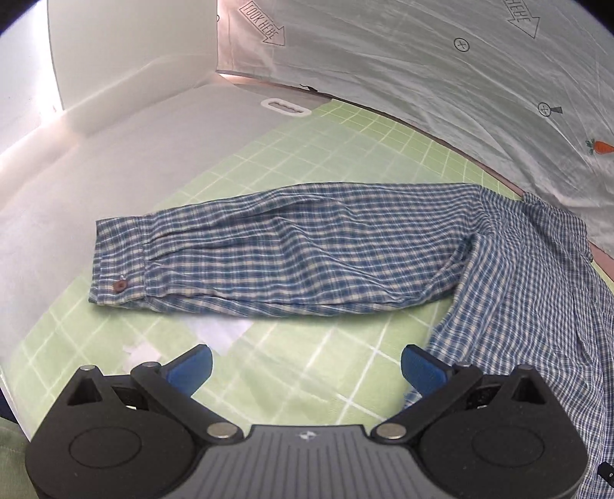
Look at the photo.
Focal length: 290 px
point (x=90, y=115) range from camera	314 mm
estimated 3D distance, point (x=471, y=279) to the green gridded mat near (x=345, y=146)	267 mm
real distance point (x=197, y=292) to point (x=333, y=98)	508 mm
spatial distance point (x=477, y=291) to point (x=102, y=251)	344 mm
